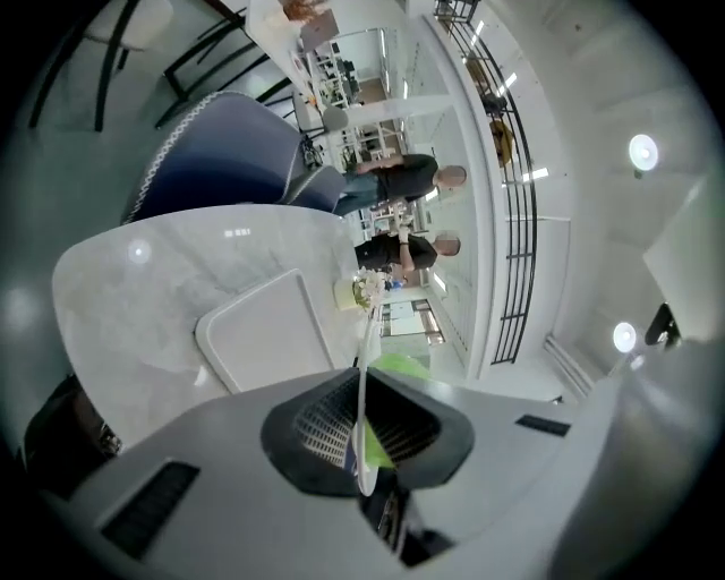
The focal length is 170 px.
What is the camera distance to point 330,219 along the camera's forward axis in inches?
28.83

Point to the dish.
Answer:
(366,339)

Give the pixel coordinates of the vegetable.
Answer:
(402, 368)

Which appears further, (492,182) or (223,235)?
(492,182)

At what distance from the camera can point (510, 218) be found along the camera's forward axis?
2294 millimetres

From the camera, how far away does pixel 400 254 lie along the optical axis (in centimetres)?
144.5

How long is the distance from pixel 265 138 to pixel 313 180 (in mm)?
278

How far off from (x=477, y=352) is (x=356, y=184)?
3811 mm

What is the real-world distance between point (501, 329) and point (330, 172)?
4136mm

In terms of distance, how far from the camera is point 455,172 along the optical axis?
3.513ft

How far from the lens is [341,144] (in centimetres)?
256.8

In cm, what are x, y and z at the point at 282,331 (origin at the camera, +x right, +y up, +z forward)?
(-16.4, -9.3, 32.8)

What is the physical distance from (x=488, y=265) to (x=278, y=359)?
10.473 feet

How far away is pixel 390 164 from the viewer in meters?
1.170

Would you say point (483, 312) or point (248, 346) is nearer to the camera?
point (248, 346)

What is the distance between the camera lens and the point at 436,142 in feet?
8.024

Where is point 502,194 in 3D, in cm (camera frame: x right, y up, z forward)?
(209.6, 138.0, 196.3)

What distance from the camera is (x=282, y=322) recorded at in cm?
33.3

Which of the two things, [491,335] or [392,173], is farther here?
[491,335]
